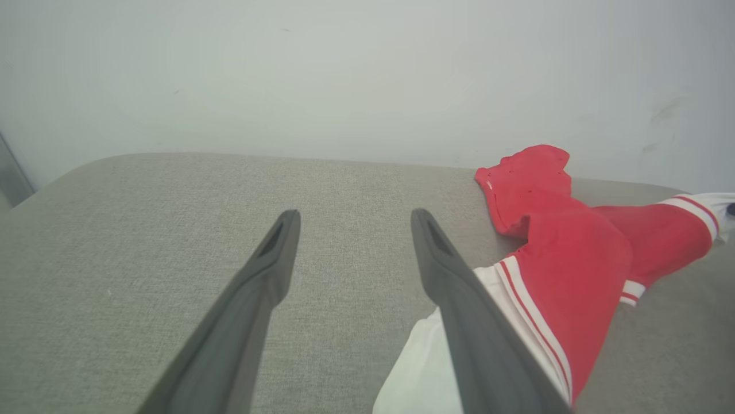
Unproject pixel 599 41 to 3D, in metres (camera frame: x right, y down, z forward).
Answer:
(0.452, -0.301, 0.517)

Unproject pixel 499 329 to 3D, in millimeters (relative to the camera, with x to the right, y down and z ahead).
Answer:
(30, 29, 61)

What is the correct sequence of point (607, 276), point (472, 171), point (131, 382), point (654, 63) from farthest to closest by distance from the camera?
point (654, 63), point (472, 171), point (607, 276), point (131, 382)

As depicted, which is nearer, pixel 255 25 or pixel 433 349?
pixel 433 349

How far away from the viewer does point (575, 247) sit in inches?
9.08

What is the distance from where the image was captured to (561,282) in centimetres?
21.0

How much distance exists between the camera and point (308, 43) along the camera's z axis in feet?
1.600

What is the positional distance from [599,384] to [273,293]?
0.247 meters

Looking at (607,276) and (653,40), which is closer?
(607,276)

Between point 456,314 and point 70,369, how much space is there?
0.242 meters

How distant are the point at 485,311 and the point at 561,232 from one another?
0.232 meters

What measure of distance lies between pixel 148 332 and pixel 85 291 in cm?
7.3

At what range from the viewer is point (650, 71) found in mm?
552

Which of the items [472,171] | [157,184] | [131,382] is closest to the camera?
[131,382]

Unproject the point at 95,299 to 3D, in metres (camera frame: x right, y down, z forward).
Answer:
(-0.204, 0.077, 0.203)

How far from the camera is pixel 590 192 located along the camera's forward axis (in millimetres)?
428

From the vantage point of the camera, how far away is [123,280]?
219 mm

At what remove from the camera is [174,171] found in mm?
372

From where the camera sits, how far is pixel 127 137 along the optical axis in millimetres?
556

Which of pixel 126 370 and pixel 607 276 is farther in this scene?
pixel 607 276

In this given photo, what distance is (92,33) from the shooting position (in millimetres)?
451

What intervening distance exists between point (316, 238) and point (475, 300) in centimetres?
22.3

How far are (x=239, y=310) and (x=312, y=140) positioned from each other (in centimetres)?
54.8
